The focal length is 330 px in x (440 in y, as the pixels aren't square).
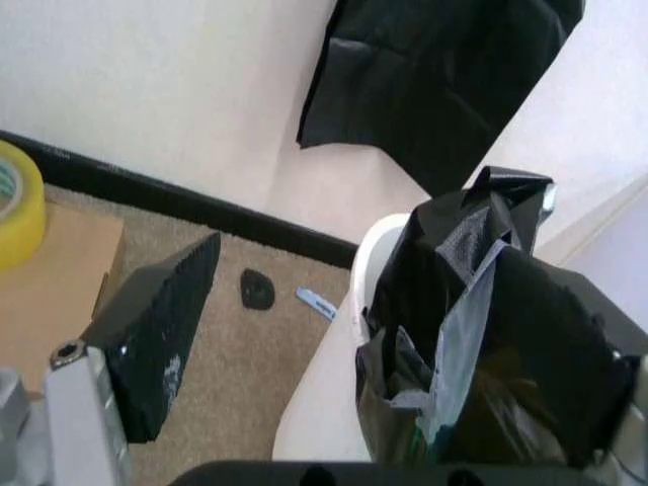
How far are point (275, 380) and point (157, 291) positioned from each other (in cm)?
44.2

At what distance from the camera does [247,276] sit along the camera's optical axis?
57.0 centimetres

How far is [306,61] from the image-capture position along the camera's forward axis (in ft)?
1.48

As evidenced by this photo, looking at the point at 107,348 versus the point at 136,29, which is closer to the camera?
the point at 107,348

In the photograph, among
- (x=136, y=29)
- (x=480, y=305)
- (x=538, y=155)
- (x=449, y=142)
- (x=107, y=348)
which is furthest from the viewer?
(x=538, y=155)

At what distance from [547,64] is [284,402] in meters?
0.50

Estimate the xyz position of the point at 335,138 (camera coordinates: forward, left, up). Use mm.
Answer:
(477, -16, 116)

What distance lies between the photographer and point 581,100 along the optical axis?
56.1 centimetres

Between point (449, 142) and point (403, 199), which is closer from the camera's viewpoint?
point (449, 142)

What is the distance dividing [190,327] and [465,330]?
9.8cm

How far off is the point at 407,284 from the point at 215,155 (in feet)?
1.42

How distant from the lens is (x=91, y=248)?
40.4 cm

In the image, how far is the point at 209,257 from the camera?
0.376 ft

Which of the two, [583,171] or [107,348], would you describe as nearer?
[107,348]

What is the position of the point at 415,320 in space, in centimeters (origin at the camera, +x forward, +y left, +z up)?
(14.8, -4.1, -2.6)

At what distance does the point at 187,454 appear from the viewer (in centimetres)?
39.6

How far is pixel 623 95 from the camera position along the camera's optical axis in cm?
56.8

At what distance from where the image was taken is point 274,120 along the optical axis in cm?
49.4

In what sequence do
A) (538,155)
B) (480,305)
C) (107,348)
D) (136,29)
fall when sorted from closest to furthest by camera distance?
(107,348) < (480,305) < (136,29) < (538,155)

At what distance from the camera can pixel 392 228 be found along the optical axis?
334 millimetres

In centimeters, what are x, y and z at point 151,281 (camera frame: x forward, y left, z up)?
(8.8, 4.7, -0.8)

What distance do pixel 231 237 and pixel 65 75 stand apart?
0.29 metres

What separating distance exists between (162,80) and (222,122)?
0.283ft
